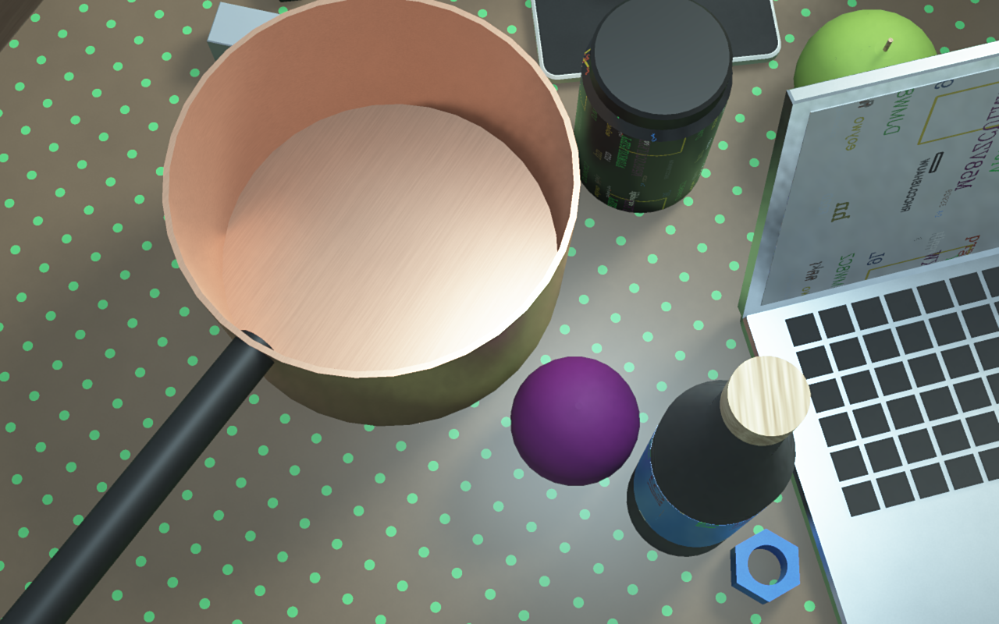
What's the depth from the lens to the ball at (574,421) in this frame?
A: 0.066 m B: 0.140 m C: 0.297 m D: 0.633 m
D
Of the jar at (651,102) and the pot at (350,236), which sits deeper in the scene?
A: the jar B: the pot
B
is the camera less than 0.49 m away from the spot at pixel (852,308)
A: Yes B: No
B
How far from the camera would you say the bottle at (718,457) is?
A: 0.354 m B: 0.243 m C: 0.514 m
C
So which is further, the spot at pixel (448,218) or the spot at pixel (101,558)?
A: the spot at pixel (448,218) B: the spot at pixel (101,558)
A
